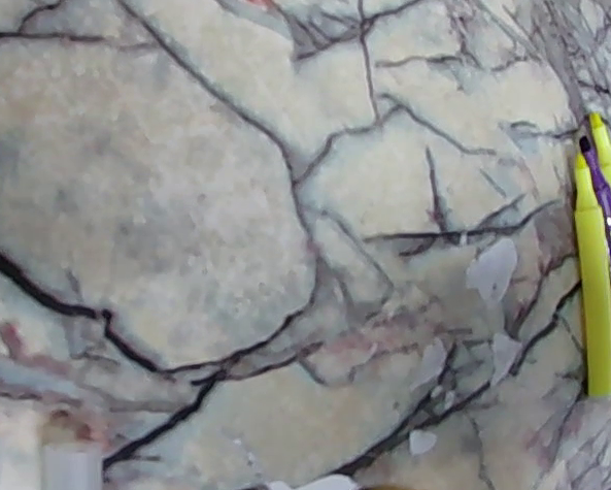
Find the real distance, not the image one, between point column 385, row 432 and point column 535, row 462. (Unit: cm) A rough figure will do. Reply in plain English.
Somewhere around 11 centimeters.
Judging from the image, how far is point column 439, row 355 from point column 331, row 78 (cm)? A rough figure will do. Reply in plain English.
11 centimeters or so.
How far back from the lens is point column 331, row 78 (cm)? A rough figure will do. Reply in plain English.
Point column 331, row 78 sits about 23 centimeters away.
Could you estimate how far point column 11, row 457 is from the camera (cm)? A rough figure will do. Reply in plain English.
Around 17 centimeters.
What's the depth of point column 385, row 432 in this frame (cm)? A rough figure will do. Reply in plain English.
Around 24 centimeters.
